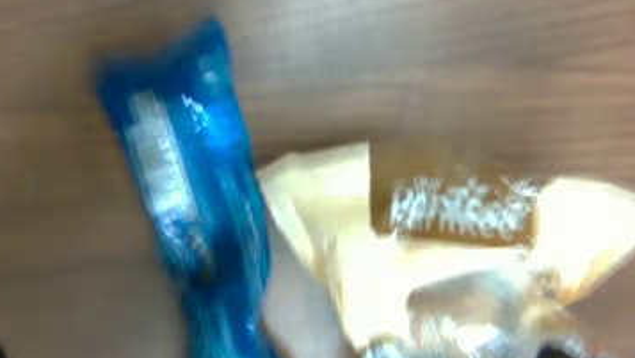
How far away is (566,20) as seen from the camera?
11.04 inches

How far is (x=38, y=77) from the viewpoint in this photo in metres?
0.26

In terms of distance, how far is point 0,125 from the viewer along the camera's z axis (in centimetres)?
25.9

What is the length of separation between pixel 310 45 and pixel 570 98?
0.13 metres

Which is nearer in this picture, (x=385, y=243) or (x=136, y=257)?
(x=385, y=243)

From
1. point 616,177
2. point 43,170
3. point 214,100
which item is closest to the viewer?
point 214,100

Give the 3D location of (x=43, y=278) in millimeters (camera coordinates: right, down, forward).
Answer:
(-138, 50, 279)

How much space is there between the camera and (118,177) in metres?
0.27

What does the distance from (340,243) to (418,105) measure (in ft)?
0.26

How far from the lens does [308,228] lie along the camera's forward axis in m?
0.26

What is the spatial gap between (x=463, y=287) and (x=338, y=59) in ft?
0.39

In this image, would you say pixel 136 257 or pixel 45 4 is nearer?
pixel 45 4

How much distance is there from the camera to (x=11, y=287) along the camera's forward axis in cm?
27.8

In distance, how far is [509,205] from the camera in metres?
0.25

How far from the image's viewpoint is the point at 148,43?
259mm

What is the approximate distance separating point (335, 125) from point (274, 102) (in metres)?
0.03

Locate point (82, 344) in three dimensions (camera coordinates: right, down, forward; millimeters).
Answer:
(-122, 86, 290)

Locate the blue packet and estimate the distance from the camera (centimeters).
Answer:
(196, 235), 25.1 centimeters
